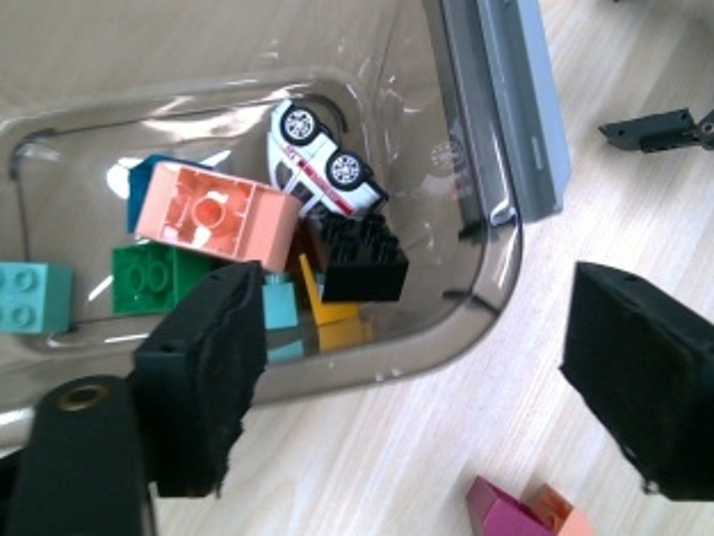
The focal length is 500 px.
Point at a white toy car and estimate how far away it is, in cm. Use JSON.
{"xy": [320, 172], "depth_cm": 21.4}
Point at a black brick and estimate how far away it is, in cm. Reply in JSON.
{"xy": [361, 256], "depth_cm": 18.9}
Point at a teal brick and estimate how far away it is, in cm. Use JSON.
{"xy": [26, 297], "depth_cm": 22.2}
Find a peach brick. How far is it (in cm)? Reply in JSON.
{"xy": [215, 213], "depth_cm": 19.6}
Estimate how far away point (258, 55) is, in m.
0.262
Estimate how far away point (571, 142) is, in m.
0.267
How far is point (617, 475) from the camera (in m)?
0.253
